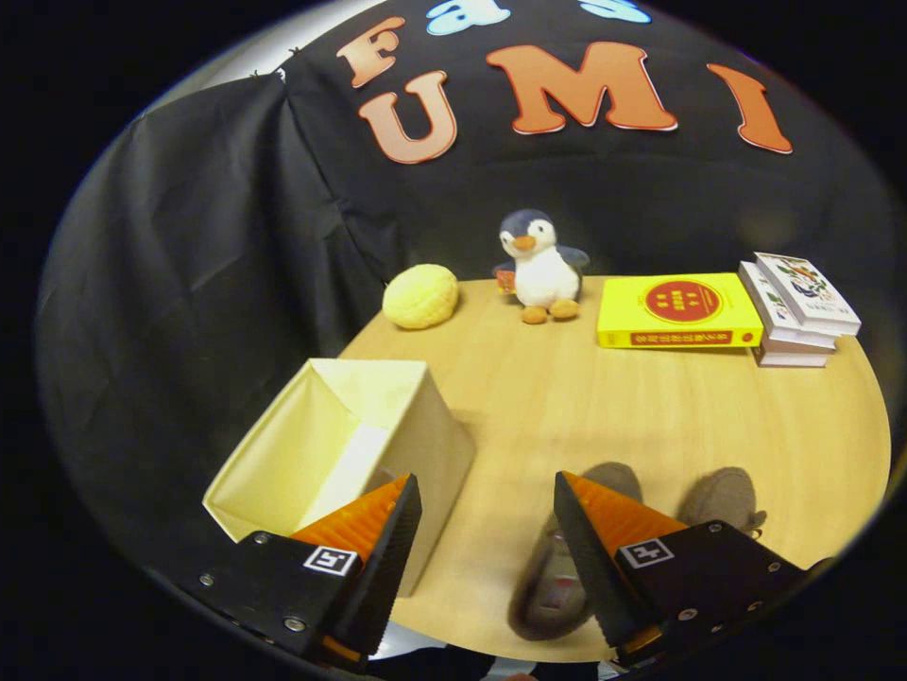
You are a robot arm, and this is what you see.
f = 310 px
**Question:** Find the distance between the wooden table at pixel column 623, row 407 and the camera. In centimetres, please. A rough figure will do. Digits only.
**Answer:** 37

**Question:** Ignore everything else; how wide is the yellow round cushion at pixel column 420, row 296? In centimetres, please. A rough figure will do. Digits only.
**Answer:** 16

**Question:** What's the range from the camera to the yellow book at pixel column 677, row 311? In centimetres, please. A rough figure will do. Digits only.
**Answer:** 40

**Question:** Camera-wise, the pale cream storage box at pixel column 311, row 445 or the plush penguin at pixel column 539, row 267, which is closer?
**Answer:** pale cream storage box

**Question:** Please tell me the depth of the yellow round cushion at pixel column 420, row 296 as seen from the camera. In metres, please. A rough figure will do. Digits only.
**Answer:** 0.60

